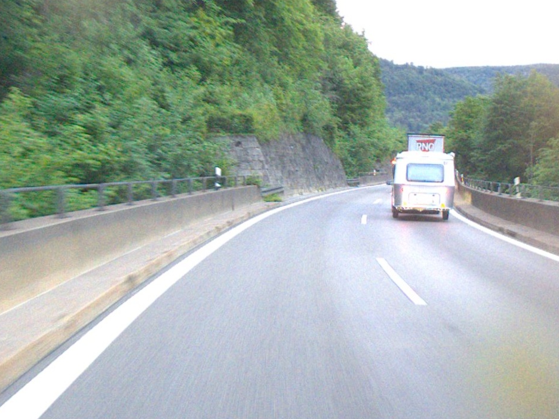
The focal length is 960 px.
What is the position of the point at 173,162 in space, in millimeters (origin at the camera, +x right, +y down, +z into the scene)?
(-3929, -1662, 35681)

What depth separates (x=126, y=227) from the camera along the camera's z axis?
15.7 m

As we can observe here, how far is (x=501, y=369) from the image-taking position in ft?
25.9

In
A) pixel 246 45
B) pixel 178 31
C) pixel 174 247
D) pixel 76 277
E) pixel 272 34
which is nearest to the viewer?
pixel 76 277

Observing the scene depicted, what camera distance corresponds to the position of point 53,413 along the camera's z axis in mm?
6106

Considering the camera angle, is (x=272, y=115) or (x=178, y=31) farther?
(x=272, y=115)

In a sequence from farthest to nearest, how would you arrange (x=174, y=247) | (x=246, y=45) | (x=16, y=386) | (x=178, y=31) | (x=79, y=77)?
(x=246, y=45)
(x=178, y=31)
(x=79, y=77)
(x=174, y=247)
(x=16, y=386)

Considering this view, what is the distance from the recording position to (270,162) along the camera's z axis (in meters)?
49.0

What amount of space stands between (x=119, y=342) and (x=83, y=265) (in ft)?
13.7

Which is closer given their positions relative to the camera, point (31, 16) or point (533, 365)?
point (533, 365)

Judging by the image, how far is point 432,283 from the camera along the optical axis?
14.0 m

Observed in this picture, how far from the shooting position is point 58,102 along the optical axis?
32237 millimetres

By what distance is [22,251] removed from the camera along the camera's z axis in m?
9.72

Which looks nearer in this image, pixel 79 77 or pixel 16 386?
pixel 16 386

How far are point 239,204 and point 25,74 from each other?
11.9 meters

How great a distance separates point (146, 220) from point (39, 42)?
19456 millimetres

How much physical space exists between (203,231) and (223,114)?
85.6 ft

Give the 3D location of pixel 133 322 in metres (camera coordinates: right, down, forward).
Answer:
(-1.48, 1.09, 9.82)

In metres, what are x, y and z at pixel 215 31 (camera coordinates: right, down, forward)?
(-3.43, -9.10, 51.41)

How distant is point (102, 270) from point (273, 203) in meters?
26.8

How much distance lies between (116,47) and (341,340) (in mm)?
35762

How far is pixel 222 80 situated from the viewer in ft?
170

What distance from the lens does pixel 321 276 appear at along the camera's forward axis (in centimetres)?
1475
